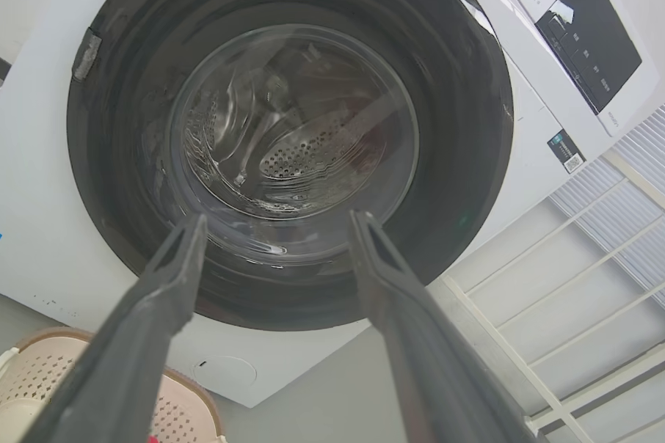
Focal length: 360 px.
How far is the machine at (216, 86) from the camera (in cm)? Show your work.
Actual span ≈ 61.9 cm
Edge pixels: (48, 9), (512, 221)
Apparent span = √((512 − 48)² + (221 − 9)²) = 510 px
Distance from the camera = focal length × actual span / apparent span = 360 × 61.9 / 510 = 43.7 cm
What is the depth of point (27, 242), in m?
0.493
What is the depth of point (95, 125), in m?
0.382
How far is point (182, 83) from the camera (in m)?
0.395
